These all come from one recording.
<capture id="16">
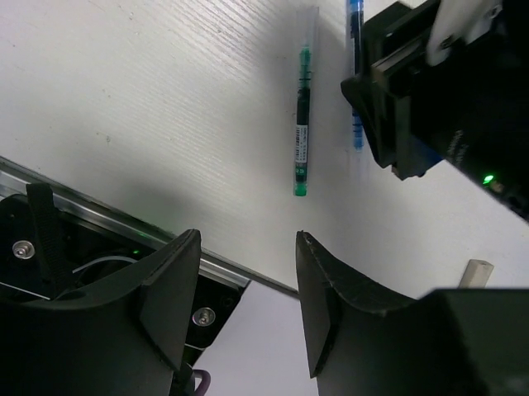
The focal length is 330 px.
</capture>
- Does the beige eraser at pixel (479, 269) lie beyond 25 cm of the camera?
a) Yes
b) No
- a
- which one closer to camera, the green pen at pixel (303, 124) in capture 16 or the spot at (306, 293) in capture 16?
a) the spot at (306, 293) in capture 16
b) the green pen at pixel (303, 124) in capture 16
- a
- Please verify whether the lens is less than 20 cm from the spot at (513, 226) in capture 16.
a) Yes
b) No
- b
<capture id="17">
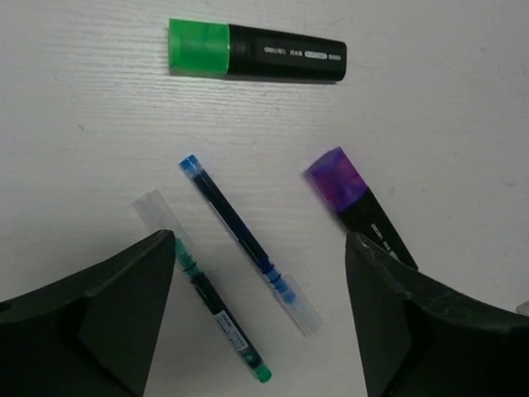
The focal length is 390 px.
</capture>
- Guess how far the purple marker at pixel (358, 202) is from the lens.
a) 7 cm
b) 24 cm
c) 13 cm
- b
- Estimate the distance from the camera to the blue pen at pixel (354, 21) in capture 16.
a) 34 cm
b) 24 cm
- b
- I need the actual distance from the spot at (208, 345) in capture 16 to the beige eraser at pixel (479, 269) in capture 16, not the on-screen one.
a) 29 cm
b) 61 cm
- a
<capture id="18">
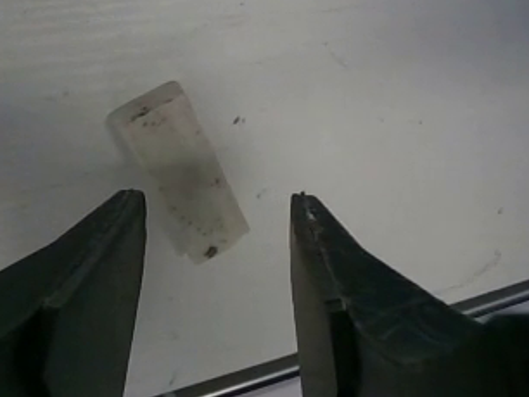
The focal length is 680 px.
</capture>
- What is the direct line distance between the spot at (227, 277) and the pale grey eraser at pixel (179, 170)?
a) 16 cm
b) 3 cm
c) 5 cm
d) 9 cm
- c
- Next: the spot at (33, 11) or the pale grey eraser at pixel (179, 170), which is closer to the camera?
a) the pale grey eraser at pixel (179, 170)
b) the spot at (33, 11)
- b
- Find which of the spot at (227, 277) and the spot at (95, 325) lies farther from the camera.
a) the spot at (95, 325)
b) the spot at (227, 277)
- b
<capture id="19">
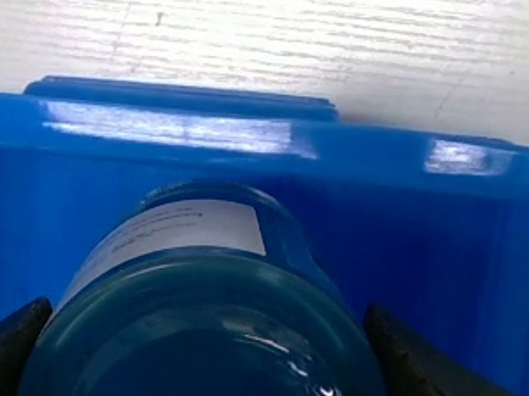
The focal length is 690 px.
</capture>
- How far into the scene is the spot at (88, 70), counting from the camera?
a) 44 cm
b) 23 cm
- b
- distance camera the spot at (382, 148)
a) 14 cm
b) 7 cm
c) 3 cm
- a
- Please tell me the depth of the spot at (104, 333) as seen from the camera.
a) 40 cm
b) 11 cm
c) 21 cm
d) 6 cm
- b
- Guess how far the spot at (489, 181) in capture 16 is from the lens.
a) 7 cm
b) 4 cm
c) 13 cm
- c
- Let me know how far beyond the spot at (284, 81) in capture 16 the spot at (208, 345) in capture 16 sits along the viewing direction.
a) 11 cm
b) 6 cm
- b
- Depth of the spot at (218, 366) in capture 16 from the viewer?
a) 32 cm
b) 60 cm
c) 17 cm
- a
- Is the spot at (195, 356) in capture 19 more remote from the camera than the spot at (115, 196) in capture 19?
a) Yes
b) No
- b
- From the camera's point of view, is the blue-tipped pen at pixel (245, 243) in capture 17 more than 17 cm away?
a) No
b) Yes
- b
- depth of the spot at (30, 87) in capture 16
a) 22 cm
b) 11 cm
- a
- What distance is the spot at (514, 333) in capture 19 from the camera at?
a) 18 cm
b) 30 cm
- a
